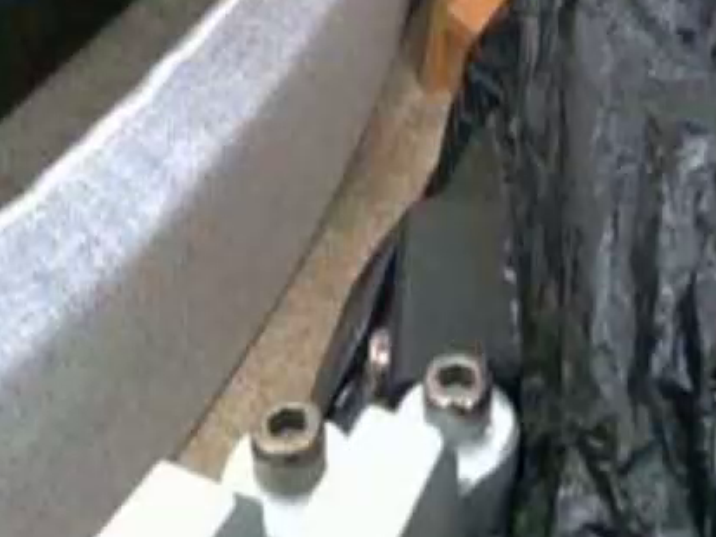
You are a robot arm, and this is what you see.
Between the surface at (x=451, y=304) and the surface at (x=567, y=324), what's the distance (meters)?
~0.018m
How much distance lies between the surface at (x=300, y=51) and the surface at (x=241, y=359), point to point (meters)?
~0.173m
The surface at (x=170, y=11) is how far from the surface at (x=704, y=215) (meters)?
~0.551m
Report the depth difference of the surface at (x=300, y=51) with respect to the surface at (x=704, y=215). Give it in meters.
~0.374m
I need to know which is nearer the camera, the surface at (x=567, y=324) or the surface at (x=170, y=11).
the surface at (x=567, y=324)
